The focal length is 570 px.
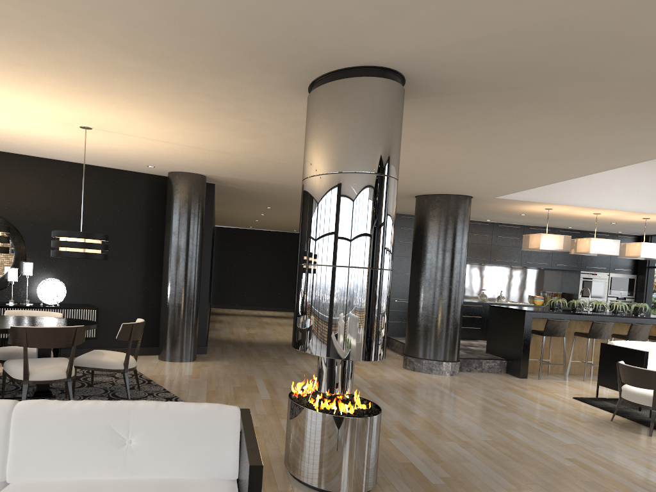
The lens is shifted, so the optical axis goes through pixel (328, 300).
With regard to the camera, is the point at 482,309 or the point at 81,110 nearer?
the point at 81,110

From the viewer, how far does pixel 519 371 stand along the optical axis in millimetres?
8807

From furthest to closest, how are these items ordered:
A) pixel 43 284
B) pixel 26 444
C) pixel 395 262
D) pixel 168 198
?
pixel 395 262 > pixel 168 198 > pixel 43 284 > pixel 26 444

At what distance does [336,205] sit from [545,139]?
2.46 m

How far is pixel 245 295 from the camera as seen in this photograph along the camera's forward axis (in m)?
19.1

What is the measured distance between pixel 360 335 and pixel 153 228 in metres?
5.84

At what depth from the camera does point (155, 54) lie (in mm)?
3550

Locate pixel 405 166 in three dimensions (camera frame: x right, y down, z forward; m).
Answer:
(0.90, -1.56, 6.58)

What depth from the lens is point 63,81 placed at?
4.22 meters

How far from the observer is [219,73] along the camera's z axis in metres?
3.83

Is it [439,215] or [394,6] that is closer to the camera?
[394,6]

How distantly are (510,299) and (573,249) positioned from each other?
10.8ft

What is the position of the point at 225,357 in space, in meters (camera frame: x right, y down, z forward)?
(-1.63, 0.90, 8.95)

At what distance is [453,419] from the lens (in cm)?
589

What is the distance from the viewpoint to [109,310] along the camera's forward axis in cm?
827

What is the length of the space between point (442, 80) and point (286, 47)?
1052 mm

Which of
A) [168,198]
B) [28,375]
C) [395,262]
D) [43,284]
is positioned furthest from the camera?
[395,262]

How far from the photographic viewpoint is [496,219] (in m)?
11.4

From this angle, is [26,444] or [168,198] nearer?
[26,444]

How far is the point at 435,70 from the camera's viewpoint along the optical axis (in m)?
3.50

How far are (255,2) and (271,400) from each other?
432 cm

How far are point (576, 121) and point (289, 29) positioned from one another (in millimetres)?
2508

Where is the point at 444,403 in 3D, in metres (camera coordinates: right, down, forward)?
(1.36, 1.21, 6.62)
